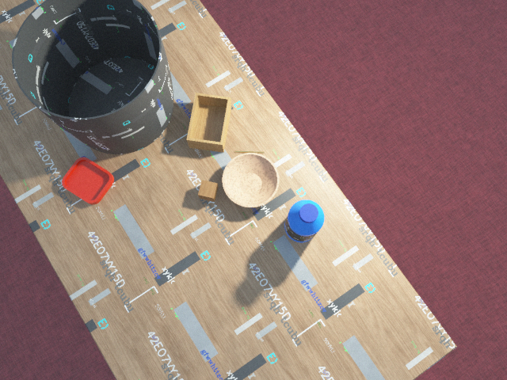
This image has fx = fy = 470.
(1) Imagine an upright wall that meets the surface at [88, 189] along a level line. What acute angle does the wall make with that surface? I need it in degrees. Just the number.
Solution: 90
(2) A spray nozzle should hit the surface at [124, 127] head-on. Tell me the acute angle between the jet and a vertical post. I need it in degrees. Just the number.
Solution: 88
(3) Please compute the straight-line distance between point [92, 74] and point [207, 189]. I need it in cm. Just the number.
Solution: 34.3
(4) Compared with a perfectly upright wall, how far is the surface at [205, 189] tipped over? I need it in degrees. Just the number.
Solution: 90
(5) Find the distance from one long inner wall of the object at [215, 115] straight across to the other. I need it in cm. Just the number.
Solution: 5.8
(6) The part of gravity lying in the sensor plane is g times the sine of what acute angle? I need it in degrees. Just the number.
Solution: 14
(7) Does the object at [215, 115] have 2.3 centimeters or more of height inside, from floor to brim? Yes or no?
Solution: Yes
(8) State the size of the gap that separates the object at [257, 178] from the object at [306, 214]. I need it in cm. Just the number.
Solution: 4.1
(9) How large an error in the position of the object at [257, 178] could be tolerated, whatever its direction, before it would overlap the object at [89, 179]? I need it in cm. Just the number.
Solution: 20.8
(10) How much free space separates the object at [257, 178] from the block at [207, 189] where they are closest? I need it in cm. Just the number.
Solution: 1.0
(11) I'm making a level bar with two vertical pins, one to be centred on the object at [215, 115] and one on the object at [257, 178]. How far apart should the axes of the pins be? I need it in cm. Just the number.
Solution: 14.0
